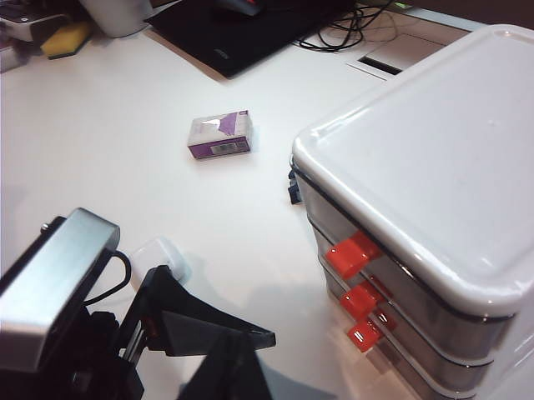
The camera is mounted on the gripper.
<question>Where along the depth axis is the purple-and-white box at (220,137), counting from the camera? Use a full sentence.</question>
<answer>In this image, the depth of the purple-and-white box at (220,137) is roughly 46.3 cm.</answer>
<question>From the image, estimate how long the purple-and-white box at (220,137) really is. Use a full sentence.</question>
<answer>The estimate for the length of the purple-and-white box at (220,137) is 8.0 cm.</answer>
